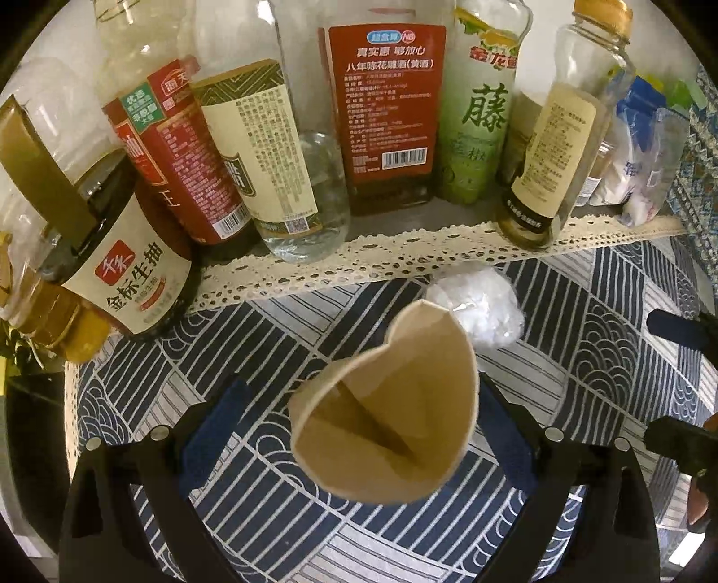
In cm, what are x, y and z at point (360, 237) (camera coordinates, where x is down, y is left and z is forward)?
(-4.5, 0.0, 19.7)

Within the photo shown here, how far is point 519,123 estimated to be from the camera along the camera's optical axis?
14.9cm

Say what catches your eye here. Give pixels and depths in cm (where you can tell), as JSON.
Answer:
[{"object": "dented tan paper cup", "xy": [386, 404]}, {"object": "crumpled white plastic wad", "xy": [480, 305], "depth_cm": 12.5}]

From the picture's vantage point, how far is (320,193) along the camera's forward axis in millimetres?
141

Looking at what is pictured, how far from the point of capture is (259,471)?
134mm

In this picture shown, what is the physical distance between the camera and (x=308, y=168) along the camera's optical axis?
0.12 meters

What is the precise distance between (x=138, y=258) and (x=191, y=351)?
0.08 metres

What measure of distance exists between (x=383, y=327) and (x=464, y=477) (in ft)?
0.34

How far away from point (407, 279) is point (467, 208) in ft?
0.28

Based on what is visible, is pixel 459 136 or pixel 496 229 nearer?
pixel 459 136

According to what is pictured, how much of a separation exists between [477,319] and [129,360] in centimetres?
25.4

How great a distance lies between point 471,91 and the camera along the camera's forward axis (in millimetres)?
123

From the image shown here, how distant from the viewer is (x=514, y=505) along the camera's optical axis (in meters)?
0.11

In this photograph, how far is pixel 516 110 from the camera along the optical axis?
0.14m

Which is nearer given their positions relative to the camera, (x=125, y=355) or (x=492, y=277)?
(x=492, y=277)

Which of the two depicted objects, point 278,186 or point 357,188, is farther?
point 357,188

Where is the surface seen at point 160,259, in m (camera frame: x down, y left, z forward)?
(-0.026, 0.129, 0.145)

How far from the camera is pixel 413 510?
0.12 meters
